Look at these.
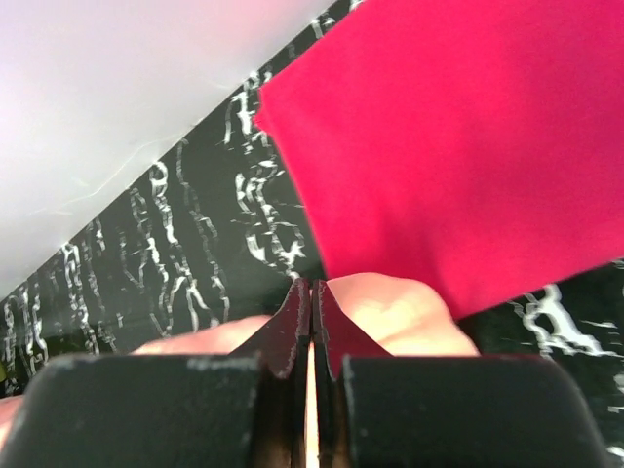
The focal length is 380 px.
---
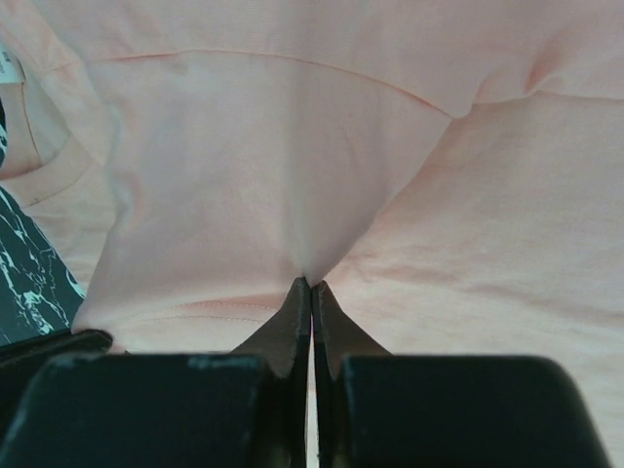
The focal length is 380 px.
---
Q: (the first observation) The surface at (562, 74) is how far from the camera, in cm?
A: 18.2 centimeters
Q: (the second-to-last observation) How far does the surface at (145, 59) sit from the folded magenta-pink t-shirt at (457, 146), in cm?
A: 22.2 centimeters
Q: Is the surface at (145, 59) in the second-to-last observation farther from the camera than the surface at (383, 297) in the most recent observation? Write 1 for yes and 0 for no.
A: 1
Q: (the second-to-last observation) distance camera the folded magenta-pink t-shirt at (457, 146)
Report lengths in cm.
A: 21.0 centimeters
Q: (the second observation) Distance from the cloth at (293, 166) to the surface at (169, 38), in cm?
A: 7.9 centimeters
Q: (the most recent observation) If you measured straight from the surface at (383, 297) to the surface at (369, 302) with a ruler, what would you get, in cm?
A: 0.9 centimeters
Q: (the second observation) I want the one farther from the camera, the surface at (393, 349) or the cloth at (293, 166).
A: the surface at (393, 349)
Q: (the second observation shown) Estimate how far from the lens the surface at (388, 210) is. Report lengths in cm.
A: 17.3 centimeters
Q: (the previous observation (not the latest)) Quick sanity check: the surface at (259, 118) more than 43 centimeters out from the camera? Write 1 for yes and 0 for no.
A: 0
